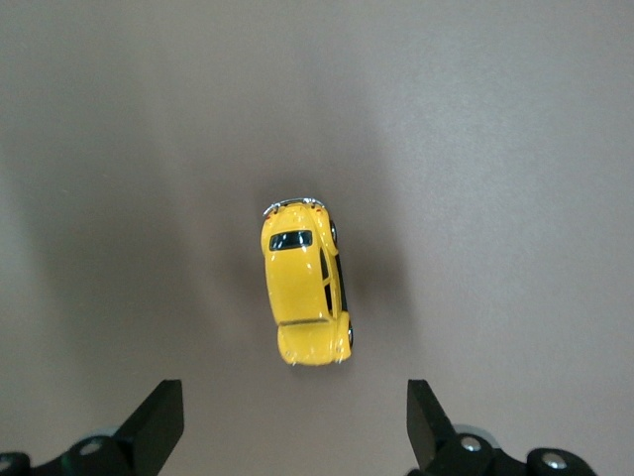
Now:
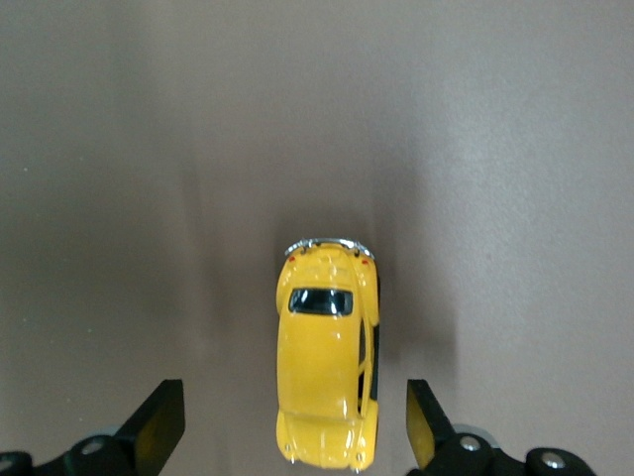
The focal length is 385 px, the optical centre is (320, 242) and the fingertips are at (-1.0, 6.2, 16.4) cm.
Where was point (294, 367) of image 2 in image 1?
[279, 289]
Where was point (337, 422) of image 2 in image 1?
[317, 325]
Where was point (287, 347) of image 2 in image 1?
[273, 276]
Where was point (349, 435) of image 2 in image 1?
[328, 334]
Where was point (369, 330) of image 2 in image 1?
[328, 257]
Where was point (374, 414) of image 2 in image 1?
[346, 320]
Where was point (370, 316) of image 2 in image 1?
[328, 247]
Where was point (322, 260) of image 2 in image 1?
[289, 214]
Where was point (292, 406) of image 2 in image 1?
[284, 316]
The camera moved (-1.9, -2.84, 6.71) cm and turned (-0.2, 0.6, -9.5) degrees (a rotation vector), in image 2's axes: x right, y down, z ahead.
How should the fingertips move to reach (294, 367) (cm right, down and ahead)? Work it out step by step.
Same point in image 1: (279, 289)
Lens distortion: small
Corrected for the turn = (279, 289) rotated by (0.2, -0.6, 9.5) degrees = (268, 280)
Disparity in y = 280 − 367 = -87 px
Pixels from centre = 280 − 242 = 38 px
Depth = (focal length × move down − pixels from centre × move ahead) ÷ disparity = (385 × (-2.84) − 38 × 6.71) ÷ (-87) = (-1093.4 − 254.98) ÷ (-87) = -1348.38 ÷ (-87) = 15.5 cm
Right of the camera = (x − centre x) × depth ÷ focal length = (294 − 320) × 15.5 ÷ 385 = -1.0 cm
Down from the camera = (y − centre y) × depth ÷ focal length = (367 − 242) × 15.5 ÷ 385 = 5.0 cm
Offset = (right, down, depth) − fingertips = (-1.0, 5.0, 15.5) − (-1.0, 6.2, 16.4) = (0.0, -1.2, -0.9) cm
Between the fingers? maybe
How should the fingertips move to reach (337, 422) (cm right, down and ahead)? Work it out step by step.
Same point in image 1: (317, 325)
Lens distortion: small
Corrected for the turn = (317, 325) rotated by (0.2, -0.6, 9.5) degrees = (299, 322)
Disparity in y = 322 − 422 = -100 px
Pixels from centre = 322 − 242 = 80 px
Depth = (focal length × move down − pixels from centre × move ahead) ÷ disparity = (385 × (-2.84) − 80 × 6.71) ÷ (-100) = (-1093.4 − 536.8) ÷ (-100) = -1630.2 ÷ (-100) = 16.3 cm
Right of the camera = (x − centre x) × depth ÷ focal length = (337 − 320) × 16.3 ÷ 385 = 0.7 cm
Down from the camera = (y − centre y) × depth ÷ focal length = (422 − 242) × 16.3 ÷ 385 = 7.6 cm
Offset = (right, down, depth) − fingertips = (0.7, 7.6, 16.3) − (-1.0, 6.2, 16.4) = (1.7, 1.4, -0.1) cm
Between the fingers? maybe
